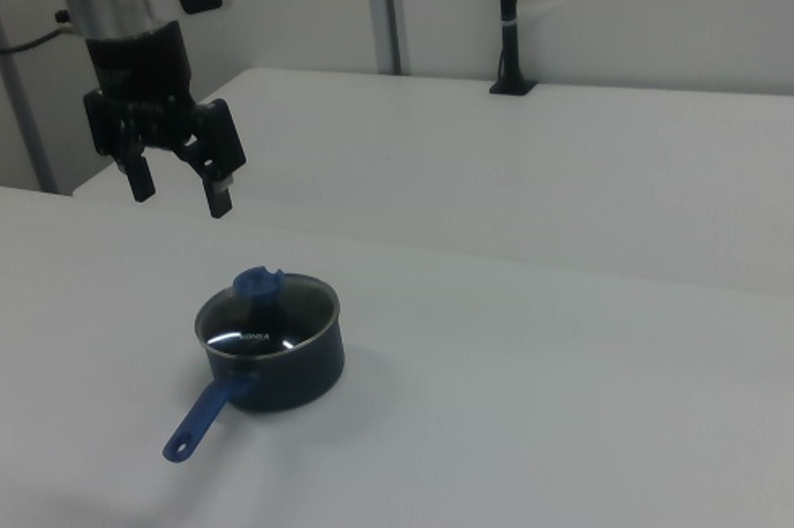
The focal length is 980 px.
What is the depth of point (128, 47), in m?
0.764
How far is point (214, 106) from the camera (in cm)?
79.2
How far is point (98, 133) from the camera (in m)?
0.867
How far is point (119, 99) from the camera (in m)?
0.787
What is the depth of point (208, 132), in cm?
79.0
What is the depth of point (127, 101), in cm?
78.5
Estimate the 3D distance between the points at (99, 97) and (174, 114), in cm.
9.1
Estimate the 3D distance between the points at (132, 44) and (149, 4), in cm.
4.0
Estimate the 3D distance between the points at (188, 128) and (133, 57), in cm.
8.1
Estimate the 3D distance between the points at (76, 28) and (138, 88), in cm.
6.3
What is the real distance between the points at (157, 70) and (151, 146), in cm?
8.4
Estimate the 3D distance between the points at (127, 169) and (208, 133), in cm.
12.2
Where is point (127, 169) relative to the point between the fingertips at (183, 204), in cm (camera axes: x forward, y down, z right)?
-0.4, -3.1, -5.0
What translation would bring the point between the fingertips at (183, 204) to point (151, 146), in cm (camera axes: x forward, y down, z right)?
-3.8, -4.6, -2.0
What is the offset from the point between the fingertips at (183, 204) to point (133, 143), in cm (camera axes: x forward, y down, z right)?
-3.0, -5.0, -3.8
